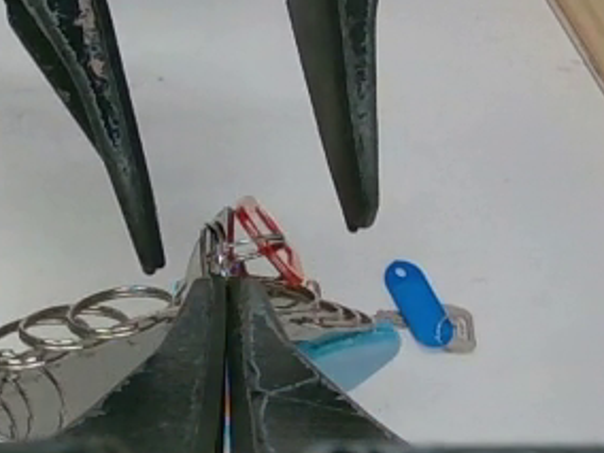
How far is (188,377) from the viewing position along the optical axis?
0.097 m

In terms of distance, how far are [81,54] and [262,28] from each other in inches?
13.70

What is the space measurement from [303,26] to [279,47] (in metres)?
0.308

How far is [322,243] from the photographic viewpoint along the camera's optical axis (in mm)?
420

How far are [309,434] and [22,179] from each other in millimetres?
335

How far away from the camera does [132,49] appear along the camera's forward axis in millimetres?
444

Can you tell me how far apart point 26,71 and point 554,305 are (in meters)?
0.300

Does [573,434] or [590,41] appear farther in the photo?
[590,41]

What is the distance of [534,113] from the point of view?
0.516 metres

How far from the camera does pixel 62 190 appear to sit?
389mm

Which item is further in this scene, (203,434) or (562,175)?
(562,175)

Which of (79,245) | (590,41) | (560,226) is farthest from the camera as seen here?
(590,41)

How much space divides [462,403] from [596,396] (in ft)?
0.246

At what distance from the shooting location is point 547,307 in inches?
17.49

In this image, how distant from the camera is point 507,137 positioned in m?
0.499

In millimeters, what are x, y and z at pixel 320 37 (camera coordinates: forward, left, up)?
(165, -3, 38)

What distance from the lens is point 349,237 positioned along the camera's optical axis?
427 millimetres

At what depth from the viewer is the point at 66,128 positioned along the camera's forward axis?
1.333 ft

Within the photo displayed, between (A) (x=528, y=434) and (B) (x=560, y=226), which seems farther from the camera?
(B) (x=560, y=226)

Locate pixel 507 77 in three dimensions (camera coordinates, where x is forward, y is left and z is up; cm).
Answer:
(52.6, -12.7, 9.3)

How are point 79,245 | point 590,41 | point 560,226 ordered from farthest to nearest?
point 590,41, point 560,226, point 79,245

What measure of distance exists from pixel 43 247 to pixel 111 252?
0.102ft

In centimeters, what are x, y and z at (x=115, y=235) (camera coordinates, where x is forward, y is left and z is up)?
(38.7, 8.8, -0.4)
